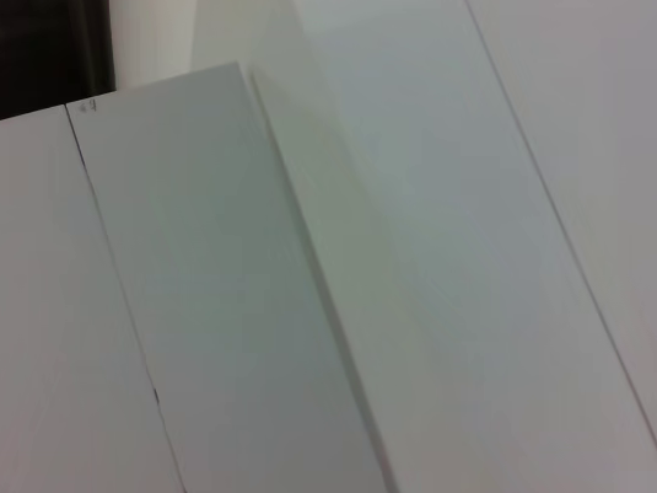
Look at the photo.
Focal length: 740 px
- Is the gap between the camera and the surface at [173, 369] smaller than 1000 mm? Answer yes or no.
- No.
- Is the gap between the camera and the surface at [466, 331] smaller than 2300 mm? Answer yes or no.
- Yes.
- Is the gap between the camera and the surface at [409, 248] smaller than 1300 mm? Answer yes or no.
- Yes.
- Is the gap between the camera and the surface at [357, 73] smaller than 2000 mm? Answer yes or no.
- Yes.
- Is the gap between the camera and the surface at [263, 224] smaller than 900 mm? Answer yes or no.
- No.
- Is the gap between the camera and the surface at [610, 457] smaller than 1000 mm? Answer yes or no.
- Yes.
